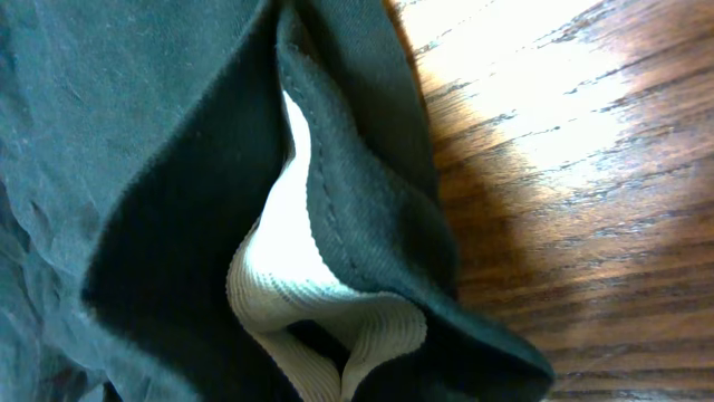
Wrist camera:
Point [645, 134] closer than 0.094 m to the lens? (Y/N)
Y.
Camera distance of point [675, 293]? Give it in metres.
0.058 m.
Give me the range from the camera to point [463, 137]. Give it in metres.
0.070 m.
